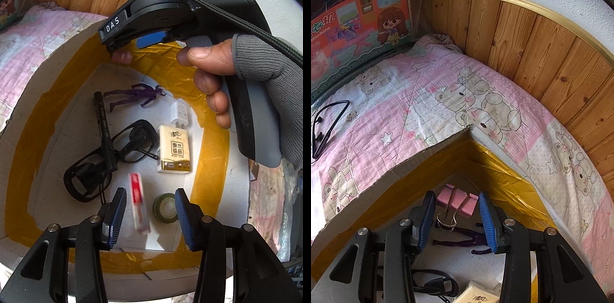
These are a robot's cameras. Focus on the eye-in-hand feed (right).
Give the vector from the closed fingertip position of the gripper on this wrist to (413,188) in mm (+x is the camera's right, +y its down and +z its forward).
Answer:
(-47, -4, 12)

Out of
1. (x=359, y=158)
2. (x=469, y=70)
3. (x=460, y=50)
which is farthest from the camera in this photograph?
(x=460, y=50)

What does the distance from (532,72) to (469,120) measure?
7.95 inches

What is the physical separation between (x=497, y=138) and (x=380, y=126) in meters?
0.22

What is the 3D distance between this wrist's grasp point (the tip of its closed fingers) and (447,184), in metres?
0.02

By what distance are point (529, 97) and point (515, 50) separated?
0.406 feet

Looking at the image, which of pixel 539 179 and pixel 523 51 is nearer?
pixel 539 179

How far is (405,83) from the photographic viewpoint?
0.30 meters

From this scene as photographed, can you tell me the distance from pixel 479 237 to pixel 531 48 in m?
0.38

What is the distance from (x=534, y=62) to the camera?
251mm

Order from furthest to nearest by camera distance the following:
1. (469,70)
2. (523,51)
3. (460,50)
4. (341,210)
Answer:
(460,50) > (469,70) > (523,51) > (341,210)

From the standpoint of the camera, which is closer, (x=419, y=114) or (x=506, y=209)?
(x=506, y=209)

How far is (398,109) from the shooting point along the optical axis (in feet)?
0.86

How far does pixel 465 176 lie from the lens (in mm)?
207

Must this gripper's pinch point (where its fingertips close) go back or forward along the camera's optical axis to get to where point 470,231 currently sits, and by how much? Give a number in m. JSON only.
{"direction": "forward", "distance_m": 0.045}

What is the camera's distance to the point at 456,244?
165 mm

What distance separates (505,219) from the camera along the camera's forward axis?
7.6 cm

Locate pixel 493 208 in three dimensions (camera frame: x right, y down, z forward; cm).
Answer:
(2.1, 3.8, 8.9)

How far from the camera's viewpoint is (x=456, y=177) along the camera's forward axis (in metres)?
0.21

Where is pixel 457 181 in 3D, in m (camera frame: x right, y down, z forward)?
(-0.008, 0.043, 0.206)

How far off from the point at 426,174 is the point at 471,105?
0.19 m

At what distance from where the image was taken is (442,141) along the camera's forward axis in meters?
0.11

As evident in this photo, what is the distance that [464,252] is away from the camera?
0.546 feet

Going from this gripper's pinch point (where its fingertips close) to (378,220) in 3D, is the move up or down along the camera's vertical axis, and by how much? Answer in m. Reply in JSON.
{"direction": "down", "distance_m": 0.037}

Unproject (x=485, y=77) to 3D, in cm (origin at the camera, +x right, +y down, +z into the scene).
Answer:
(5.8, -18.0, 31.4)

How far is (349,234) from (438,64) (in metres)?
0.40

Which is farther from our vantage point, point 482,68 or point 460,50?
point 460,50
